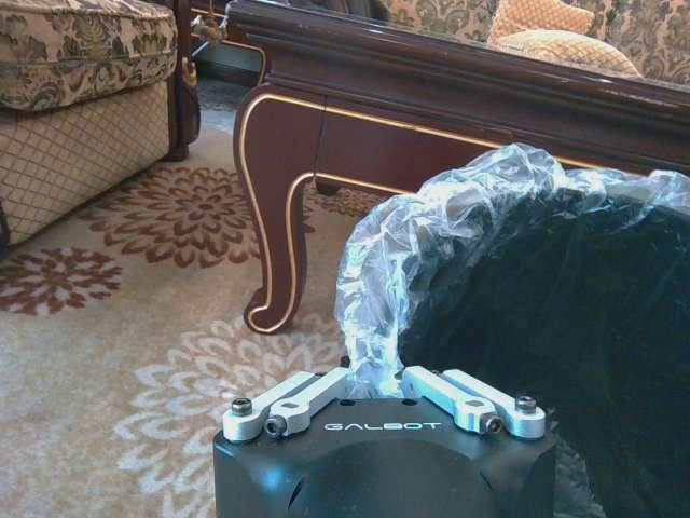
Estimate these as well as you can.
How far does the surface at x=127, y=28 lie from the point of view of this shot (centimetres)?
~85.2 cm.

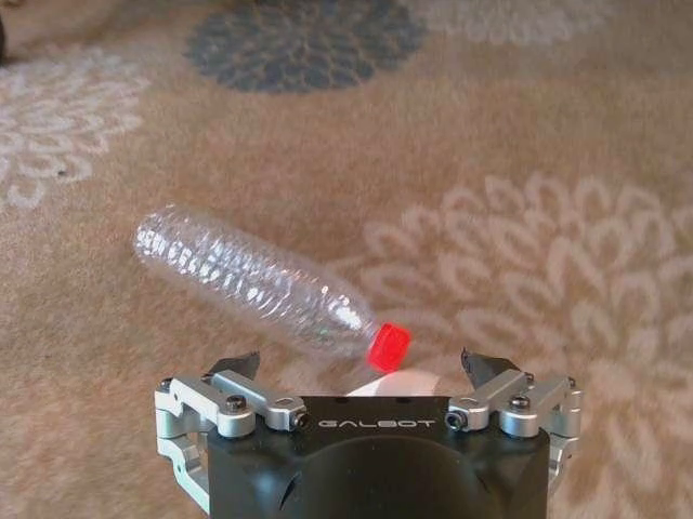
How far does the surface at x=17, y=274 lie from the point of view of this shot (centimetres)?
~38.1 cm.

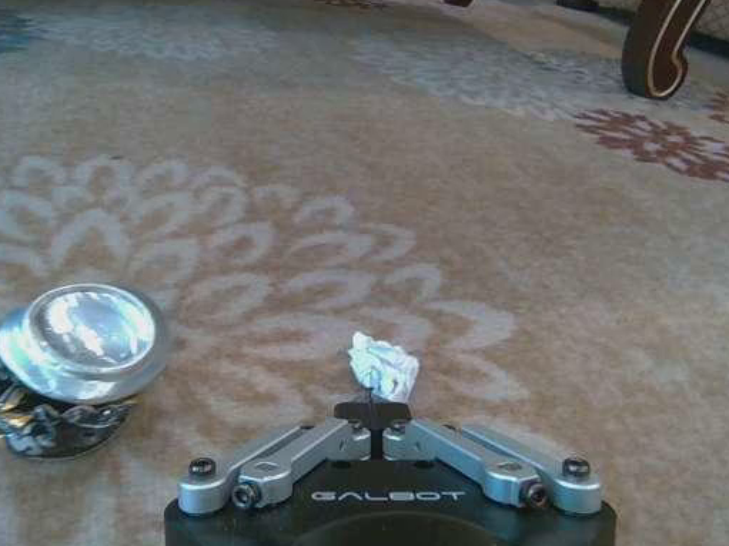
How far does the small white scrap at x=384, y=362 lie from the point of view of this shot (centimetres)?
~27.2 cm.

